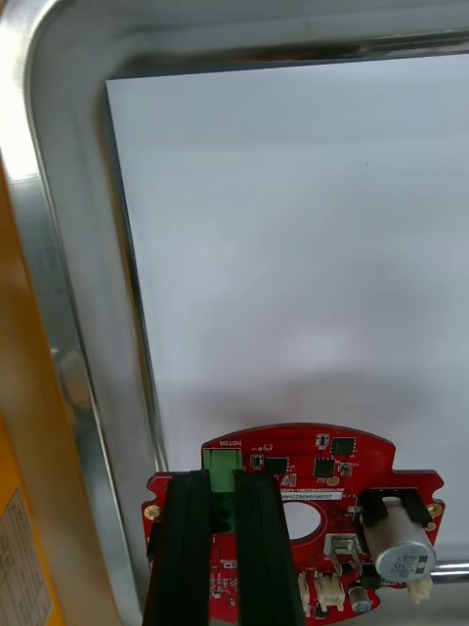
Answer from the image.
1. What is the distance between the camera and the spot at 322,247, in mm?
about 133 mm
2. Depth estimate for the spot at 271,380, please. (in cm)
about 15.0 cm
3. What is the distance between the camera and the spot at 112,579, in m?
about 0.148 m
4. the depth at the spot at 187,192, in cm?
about 12.7 cm
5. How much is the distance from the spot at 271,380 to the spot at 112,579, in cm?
about 10.0 cm
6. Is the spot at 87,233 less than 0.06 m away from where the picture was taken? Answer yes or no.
no
